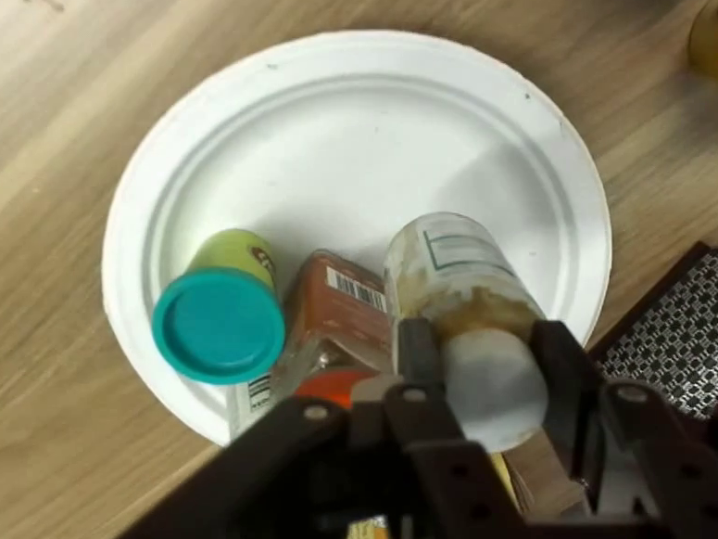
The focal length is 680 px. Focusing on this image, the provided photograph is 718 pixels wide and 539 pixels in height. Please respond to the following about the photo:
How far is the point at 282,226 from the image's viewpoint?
302 mm

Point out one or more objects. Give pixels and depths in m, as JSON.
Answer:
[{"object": "red-topped jar", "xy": [335, 305], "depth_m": 0.260}, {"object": "white plate", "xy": [359, 147], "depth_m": 0.287}, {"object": "white-capped bottle", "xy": [455, 260], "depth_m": 0.196}]

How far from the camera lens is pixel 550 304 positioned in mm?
315

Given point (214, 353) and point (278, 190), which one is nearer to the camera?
point (214, 353)

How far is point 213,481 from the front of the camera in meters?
0.101

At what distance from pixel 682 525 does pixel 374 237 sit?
0.229m

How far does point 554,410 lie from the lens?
15.2 cm

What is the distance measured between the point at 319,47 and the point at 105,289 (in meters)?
0.137

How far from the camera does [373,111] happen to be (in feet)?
0.916

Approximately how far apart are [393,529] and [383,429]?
17 mm

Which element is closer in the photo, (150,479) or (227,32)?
(227,32)

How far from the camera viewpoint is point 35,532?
0.383 meters

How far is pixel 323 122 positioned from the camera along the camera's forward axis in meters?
0.281

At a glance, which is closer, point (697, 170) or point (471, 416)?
point (471, 416)

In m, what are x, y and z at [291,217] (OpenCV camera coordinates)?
(-0.030, -0.023, 0.301)

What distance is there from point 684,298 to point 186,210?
0.221 meters

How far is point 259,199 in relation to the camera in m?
0.296

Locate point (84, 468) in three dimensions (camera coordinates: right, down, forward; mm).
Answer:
(-146, 106, 363)
